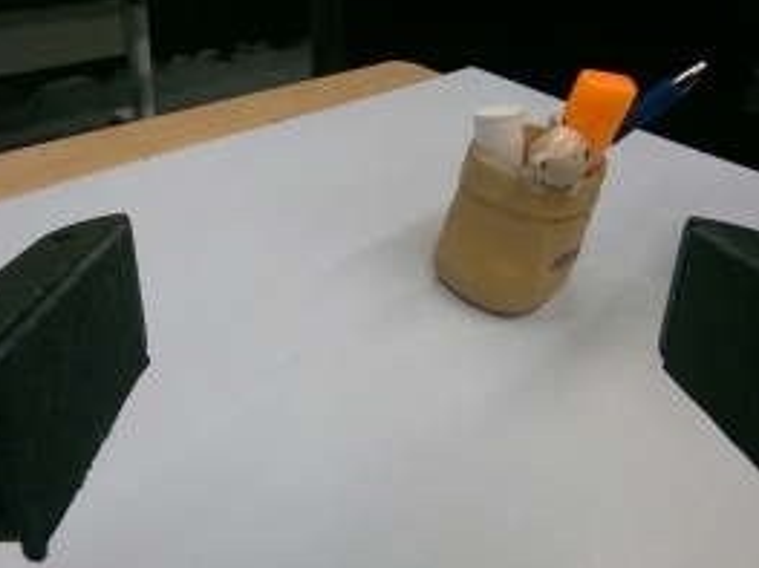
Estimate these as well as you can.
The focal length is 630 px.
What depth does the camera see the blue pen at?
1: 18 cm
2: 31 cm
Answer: 2
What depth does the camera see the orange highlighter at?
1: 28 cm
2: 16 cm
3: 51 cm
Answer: 1
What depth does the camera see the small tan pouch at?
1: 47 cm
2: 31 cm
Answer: 2
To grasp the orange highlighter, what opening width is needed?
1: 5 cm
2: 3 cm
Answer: 2
